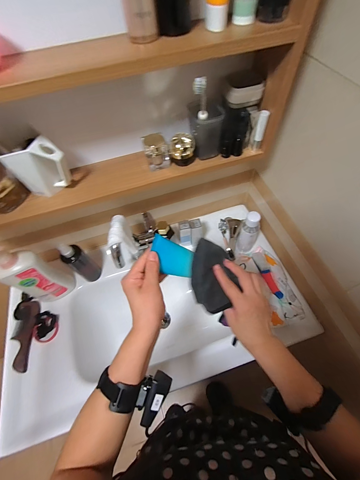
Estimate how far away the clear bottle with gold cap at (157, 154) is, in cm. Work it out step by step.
Edges: (151, 133), (159, 169)
True span ≈ 7.5 cm
Span in pixels = √((159 − 151)² + (169 − 133)²) = 37 px
Focal length ≈ 220 px
Depth = focal length × true span ÷ span in pixels = 220 × 7.5 ÷ 37 = 44.6 cm
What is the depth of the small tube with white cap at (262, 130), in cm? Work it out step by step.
Edges: (266, 109), (254, 150)
True span ≈ 8.3 cm
Span in pixels = √((266 − 254)² + (150 − 109)²) = 43 px
Depth = focal length × true span ÷ span in pixels = 220 × 8.3 ÷ 43 = 42.5 cm
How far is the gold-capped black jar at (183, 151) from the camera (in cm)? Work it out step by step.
Edges: (182, 132), (182, 166)
True span ≈ 6.7 cm
Span in pixels = 166 − 132 = 34 px
Depth = focal length × true span ÷ span in pixels = 220 × 6.7 ÷ 34 = 43.4 cm
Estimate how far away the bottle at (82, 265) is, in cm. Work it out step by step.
Edges: (59, 244), (99, 278)
True span ≈ 15.0 cm
Span in pixels = √((99 − 59)² + (278 − 244)²) = 52 px
Depth = focal length × true span ÷ span in pixels = 220 × 15.0 ÷ 52 = 63.5 cm
